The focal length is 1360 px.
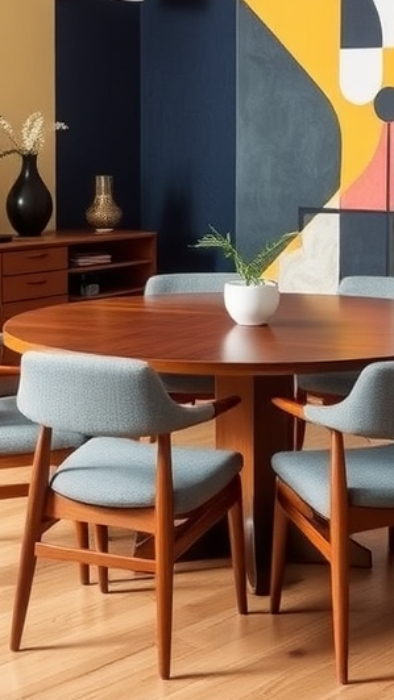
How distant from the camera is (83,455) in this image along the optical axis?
11.6 feet

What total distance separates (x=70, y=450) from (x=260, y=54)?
130 inches

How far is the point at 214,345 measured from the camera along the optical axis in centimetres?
350

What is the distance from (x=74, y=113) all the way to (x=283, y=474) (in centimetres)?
379

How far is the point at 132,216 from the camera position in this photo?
285 inches

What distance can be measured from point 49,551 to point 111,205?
138 inches

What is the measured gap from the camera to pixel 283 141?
6.42 metres

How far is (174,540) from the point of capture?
3237 millimetres

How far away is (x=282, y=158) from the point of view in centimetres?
644

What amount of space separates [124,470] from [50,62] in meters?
3.73

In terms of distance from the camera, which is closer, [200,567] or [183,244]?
[200,567]

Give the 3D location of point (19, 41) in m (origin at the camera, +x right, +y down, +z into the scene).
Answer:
(-0.86, -1.49, 6.49)

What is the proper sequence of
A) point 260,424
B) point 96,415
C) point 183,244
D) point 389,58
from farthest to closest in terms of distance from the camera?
point 183,244
point 389,58
point 260,424
point 96,415

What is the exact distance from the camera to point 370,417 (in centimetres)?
310

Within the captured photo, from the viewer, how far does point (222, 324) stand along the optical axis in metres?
3.89

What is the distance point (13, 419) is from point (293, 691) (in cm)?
119

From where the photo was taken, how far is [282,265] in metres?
6.50

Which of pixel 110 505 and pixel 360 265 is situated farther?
pixel 360 265

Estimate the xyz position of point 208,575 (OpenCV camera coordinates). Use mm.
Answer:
(35, 637, 3916)

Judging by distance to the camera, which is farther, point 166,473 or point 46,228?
point 46,228

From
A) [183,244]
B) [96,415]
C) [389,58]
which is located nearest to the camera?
[96,415]

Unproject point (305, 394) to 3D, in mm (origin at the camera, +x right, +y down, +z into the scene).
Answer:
(345, 140, 4352)

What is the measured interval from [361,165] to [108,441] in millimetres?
2890
